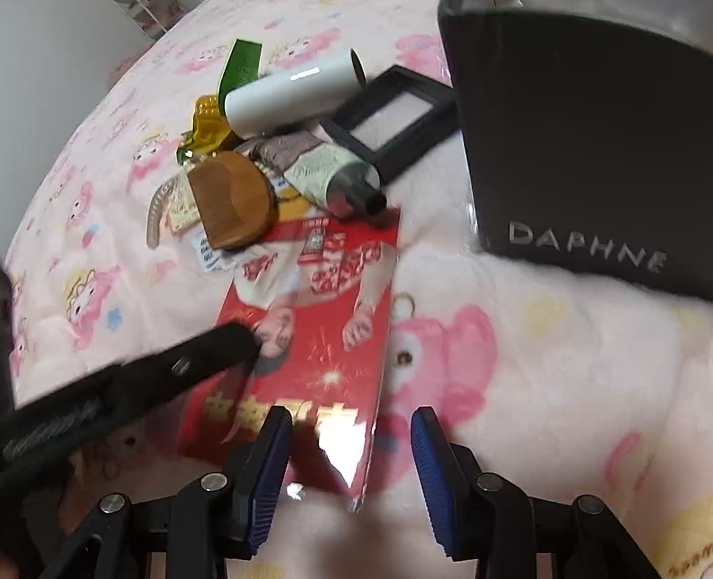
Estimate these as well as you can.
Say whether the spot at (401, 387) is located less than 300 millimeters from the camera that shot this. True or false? True.
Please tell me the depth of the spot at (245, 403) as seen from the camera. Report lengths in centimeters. 13.9 centimeters.
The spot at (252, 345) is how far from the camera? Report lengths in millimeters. 144 millimeters.
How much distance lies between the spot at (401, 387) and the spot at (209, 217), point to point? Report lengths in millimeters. 166 millimeters.
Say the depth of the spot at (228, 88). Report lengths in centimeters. 23.4 centimeters.
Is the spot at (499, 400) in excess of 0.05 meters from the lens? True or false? True.
